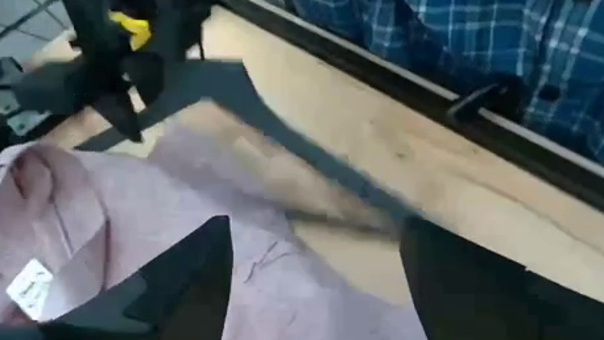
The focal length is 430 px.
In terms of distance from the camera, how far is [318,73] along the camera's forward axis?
1.734 ft

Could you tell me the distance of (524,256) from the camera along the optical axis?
362 millimetres

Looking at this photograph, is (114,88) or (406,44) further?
(406,44)

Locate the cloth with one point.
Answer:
(128,228)

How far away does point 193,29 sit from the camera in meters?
0.338

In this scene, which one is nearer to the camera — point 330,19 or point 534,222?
point 534,222

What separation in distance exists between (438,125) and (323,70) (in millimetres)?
160

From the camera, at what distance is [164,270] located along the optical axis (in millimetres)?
71

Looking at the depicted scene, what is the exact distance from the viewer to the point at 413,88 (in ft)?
1.534

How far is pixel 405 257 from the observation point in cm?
10.8

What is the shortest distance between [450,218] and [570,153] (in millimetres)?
124

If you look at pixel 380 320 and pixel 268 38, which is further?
pixel 268 38

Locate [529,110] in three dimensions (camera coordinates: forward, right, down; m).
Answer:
(0.415, 0.217, -0.058)

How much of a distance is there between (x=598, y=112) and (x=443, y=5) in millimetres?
161

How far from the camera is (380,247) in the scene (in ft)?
1.276

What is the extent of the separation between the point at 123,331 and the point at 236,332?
0.297m

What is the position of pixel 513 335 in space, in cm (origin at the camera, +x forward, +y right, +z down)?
(6.6, 3.2, 2.5)

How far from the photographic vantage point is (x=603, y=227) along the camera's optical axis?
363 millimetres
